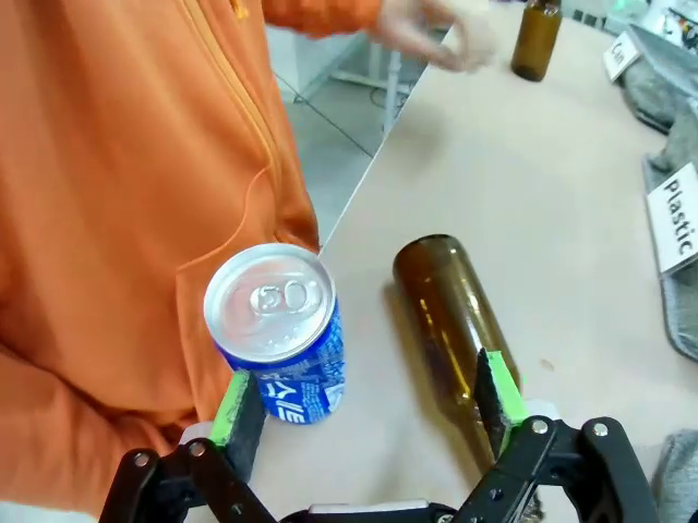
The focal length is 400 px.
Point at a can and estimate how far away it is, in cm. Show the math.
Position in the image: (273, 318)
Endpoints: (232, 368), (336, 299)
Apparent size = √((336 − 232)² + (368 − 299)²) = 125 px
True size ≈ 4.8 cm
Depth = focal length × true size ÷ apparent size = 400 × 4.8 ÷ 125 = 15.4 cm
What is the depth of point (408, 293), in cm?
25.2
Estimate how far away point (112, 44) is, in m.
0.137
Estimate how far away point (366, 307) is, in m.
0.289
